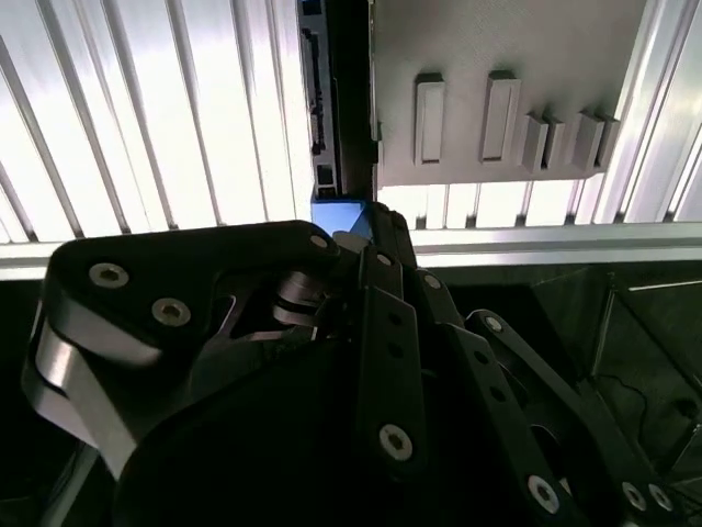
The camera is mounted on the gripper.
nearest to cam (the spot at pixel x=248, y=279|the spot at pixel x=422, y=464) = the spot at pixel x=422, y=464
depth of the spot at pixel x=289, y=352 = 8 cm
Euclidean the spot at pixel x=289, y=352–the spot at pixel x=248, y=279 = 2 cm
